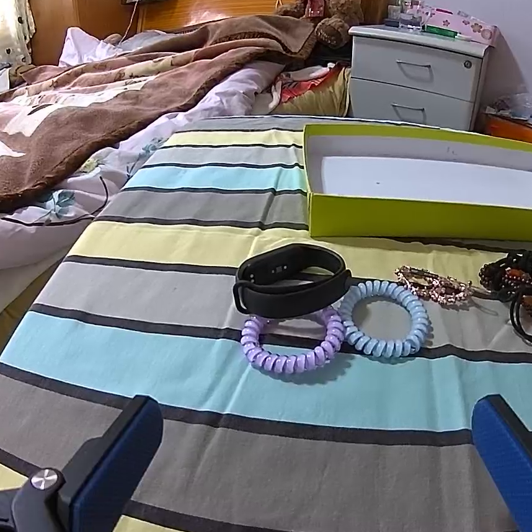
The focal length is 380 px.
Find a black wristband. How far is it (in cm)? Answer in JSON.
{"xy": [257, 294], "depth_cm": 19.5}
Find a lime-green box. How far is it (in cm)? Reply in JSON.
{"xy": [377, 180], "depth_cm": 33.3}
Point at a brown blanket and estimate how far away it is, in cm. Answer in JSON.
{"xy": [43, 129], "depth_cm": 58.8}
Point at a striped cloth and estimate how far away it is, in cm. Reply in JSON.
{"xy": [326, 518], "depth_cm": 13.4}
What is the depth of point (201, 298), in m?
0.223
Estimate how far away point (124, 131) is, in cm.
57.3
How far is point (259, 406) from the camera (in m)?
0.172
